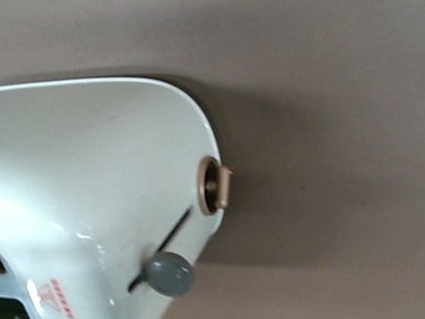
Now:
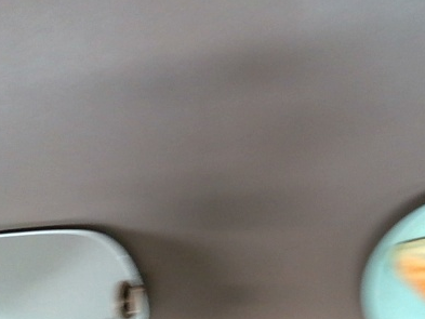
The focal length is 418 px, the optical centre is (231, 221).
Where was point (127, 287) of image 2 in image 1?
[212, 167]
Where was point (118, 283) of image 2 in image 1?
[203, 159]
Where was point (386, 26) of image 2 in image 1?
out of view
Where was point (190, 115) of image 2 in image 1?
out of view
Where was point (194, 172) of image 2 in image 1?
out of view
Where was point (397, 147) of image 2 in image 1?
out of view
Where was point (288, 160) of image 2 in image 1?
out of view
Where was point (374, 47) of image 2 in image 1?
out of view
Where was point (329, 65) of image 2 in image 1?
out of view
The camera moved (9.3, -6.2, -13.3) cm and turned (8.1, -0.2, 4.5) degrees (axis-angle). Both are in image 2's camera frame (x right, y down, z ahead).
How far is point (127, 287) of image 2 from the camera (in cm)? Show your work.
Match in image 1: (212, 167)
Lens distortion: small
Corrected for the turn = (212, 167) rotated by (-8.1, 0.2, -4.5) degrees = (212, 228)
Disparity in x = 212 - 127 = 85 px
Pixels from centre = 212 - 231 = -19 px
Depth = (focal length * move right - pixels from centre * move ahead) / disparity = (418 * 9.3 - (-19) * (-13.3)) / 85 = (3887.4 - 252.7) / 85 = 3634.7 / 85 = 42.8 cm
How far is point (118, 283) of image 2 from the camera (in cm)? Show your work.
Match in image 1: (203, 159)
Lens distortion: small
Corrected for the turn = (203, 159) rotated by (-8.1, 0.2, -4.5) degrees = (202, 221)
Disparity in x = 202 - 118 = 84 px
Pixels from centre = 202 - 231 = -29 px
Depth = (focal length * move right - pixels from centre * move ahead) / disparity = (418 * 9.3 - (-29) * (-13.3)) / 84 = (3887.4 - 385.7) / 84 = 3501.7 / 84 = 41.7 cm
